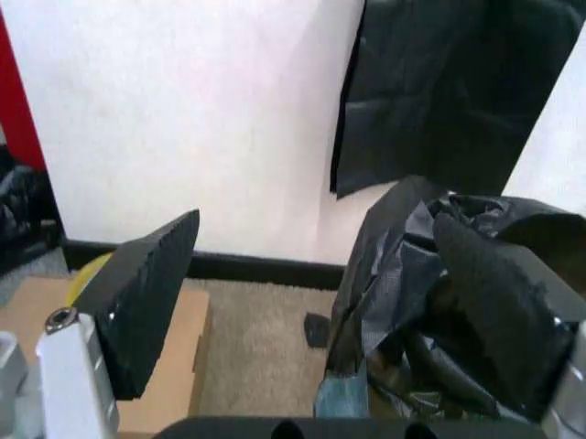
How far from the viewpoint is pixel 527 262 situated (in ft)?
0.286

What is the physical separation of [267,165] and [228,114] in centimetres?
8.9

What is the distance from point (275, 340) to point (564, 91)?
562 millimetres

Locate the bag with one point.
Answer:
(394, 274)

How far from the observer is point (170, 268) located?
9.7cm

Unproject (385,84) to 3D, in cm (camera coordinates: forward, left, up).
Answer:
(39.7, -12.3, 14.1)

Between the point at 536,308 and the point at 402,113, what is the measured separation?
1.287 ft

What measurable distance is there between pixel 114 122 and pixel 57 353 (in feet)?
1.555

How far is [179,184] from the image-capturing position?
19.97 inches

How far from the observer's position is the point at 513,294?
82 millimetres

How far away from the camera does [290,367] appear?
511 millimetres

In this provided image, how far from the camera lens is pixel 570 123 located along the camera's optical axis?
48.7 cm

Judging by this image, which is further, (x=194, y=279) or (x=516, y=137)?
(x=194, y=279)

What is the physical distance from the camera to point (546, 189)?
54.2cm

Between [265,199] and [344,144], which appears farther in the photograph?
[265,199]

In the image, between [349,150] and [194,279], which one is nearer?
[349,150]

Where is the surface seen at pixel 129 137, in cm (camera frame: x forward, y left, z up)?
(46.5, 26.4, 10.3)

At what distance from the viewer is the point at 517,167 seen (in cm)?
52.1
